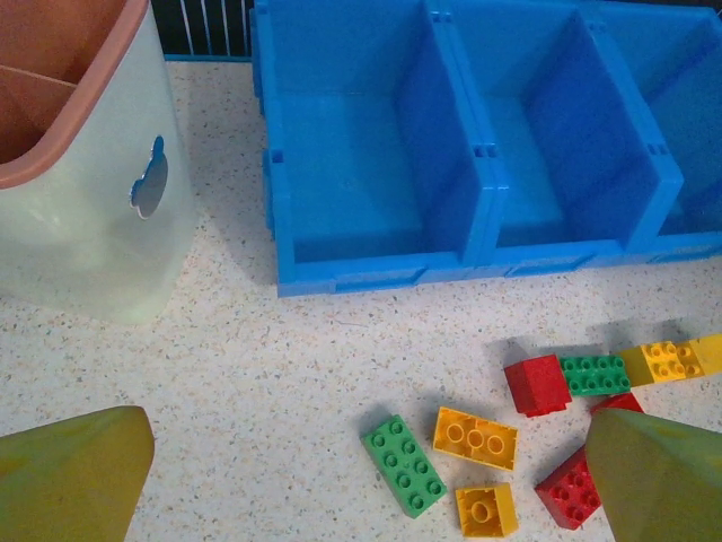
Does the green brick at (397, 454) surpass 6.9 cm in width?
no
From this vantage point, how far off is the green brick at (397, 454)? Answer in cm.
31.3 cm
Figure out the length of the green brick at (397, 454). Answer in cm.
6.3 cm
